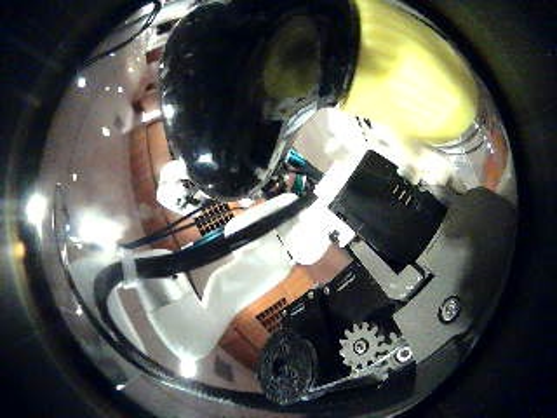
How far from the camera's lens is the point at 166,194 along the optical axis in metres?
0.366

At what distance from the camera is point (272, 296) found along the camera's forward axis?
2628 mm

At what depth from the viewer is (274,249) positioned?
256 mm

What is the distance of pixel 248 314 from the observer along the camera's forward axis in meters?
2.358

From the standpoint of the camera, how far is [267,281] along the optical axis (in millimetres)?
227

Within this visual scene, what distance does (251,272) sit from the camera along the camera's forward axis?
0.228 metres

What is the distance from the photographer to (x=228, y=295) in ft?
0.679

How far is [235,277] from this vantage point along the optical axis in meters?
0.222
